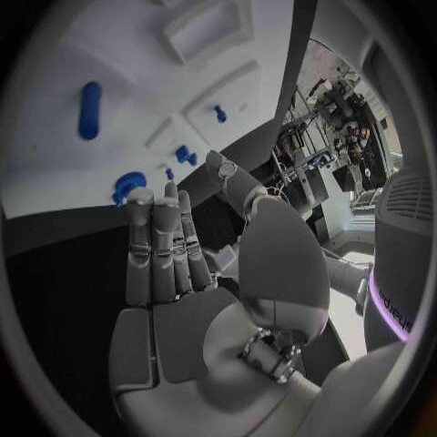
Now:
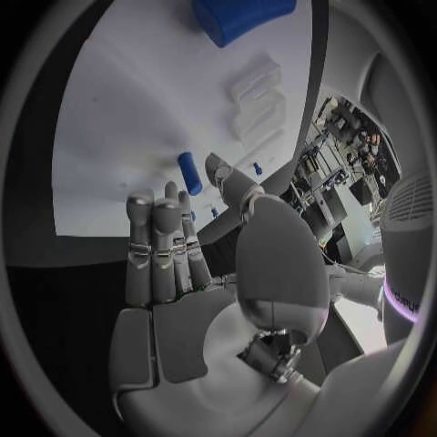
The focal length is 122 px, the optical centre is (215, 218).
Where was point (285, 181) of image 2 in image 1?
[265, 147]
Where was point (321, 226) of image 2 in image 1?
[302, 203]
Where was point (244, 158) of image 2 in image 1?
[200, 96]
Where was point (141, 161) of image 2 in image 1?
[53, 111]
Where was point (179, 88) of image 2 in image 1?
out of view
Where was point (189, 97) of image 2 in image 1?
out of view
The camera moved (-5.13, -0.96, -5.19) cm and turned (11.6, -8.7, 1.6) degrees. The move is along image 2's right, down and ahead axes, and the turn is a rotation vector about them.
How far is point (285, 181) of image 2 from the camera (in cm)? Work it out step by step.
In image 1: (265, 147)
Lens distortion: too large to triangulate
Depth by eye ≈ 47.1 cm
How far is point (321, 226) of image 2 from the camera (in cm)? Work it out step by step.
In image 1: (302, 203)
Lens distortion: too large to triangulate
Depth by eye ≈ 103.8 cm
